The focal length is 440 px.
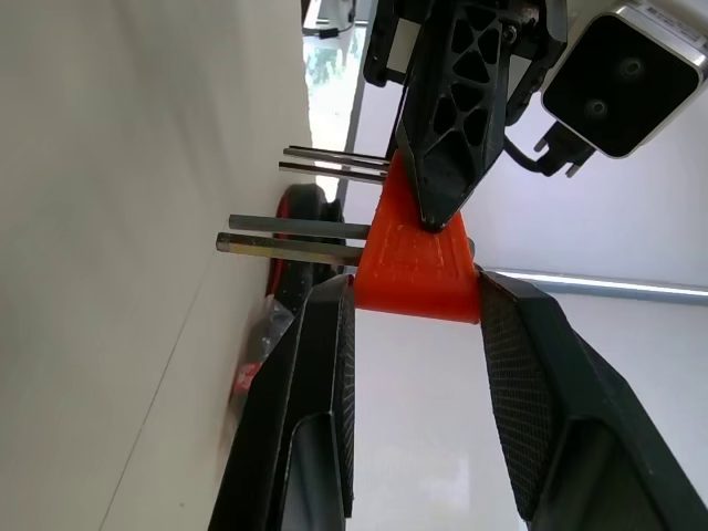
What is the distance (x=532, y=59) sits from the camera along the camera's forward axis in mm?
137

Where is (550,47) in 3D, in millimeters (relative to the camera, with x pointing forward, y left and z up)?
(132, -62, 67)

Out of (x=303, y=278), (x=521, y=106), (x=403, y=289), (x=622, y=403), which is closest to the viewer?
(x=622, y=403)

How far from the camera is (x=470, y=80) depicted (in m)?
0.114

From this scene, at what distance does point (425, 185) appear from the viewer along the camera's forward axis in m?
0.110

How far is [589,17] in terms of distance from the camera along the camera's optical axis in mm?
138

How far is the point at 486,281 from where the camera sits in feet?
0.314

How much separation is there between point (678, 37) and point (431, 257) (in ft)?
0.366

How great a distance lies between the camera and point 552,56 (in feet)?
0.447

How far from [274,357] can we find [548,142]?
0.147 meters

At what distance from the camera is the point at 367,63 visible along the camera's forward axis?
13.3 centimetres

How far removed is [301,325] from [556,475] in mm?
47

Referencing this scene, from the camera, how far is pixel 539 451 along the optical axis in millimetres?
65

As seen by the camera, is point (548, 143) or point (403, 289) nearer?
point (403, 289)

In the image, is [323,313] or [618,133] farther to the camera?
[618,133]

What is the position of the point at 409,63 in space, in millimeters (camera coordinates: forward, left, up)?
(133, -19, 61)

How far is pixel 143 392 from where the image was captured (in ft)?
0.919

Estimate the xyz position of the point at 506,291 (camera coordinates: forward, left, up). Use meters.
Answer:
(0.083, -0.030, -0.005)

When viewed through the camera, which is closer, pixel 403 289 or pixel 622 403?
pixel 622 403

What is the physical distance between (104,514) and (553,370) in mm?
282

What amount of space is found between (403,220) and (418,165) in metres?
0.014

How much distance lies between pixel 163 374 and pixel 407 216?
0.839ft

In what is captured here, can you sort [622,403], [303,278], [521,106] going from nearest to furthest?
[622,403] → [521,106] → [303,278]
